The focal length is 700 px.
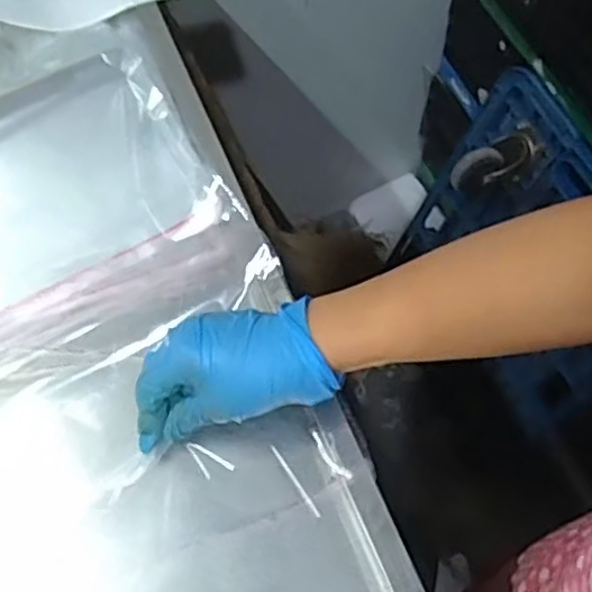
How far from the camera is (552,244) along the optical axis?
0.367 metres

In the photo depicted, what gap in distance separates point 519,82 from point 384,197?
1.704ft

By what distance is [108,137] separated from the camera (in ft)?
1.941

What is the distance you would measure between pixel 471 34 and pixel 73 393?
0.836 meters

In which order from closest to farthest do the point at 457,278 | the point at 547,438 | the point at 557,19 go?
the point at 457,278 < the point at 557,19 < the point at 547,438

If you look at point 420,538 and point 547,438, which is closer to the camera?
point 547,438

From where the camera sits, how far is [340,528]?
45.0cm

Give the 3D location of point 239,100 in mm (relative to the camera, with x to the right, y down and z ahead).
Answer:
(-87, -303, 1083)

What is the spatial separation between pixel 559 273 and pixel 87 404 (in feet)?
1.070

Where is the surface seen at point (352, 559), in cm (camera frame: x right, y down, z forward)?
(3.5, 16.5, 44.5)

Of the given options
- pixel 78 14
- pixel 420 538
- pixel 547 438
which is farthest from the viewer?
pixel 420 538

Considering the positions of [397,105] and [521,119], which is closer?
[521,119]

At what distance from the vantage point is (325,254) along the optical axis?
1161 mm

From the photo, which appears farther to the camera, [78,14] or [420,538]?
[420,538]

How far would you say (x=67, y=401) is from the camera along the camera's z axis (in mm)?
499

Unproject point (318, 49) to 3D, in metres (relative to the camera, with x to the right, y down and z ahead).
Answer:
(0.034, -0.374, 1.065)

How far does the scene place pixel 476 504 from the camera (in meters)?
1.166

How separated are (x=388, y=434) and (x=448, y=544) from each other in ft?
0.737

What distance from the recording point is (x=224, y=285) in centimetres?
52.0

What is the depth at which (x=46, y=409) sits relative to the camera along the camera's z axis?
49.7 cm

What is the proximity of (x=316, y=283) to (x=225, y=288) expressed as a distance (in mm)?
535

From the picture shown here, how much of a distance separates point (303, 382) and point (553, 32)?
0.681m

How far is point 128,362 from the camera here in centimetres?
51.4
